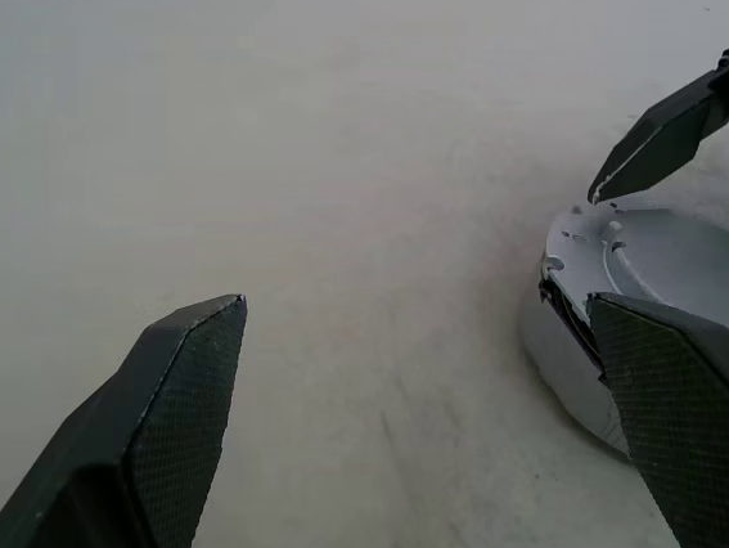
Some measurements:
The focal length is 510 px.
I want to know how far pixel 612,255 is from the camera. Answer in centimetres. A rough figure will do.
16 cm
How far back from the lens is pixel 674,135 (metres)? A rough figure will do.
0.17 m
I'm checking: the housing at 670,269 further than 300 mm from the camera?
No
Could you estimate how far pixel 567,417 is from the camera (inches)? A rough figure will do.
6 in
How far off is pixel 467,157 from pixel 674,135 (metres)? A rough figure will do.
0.09 m
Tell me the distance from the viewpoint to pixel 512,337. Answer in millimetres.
176 mm
